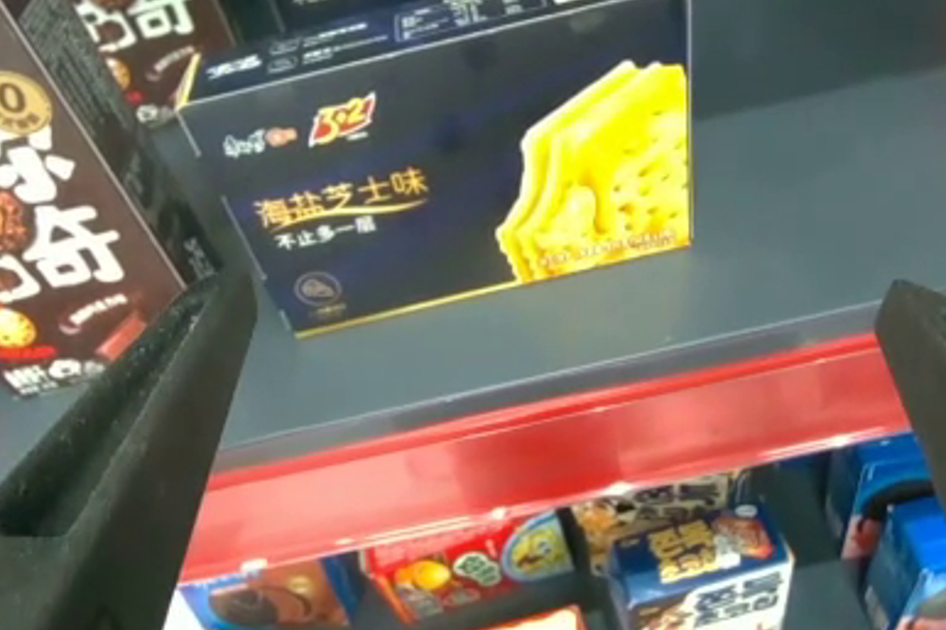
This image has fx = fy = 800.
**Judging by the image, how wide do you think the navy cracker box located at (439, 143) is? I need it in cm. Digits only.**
10.6

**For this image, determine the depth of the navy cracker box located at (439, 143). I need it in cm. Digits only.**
26.7

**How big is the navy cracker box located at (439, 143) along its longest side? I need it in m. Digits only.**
0.161

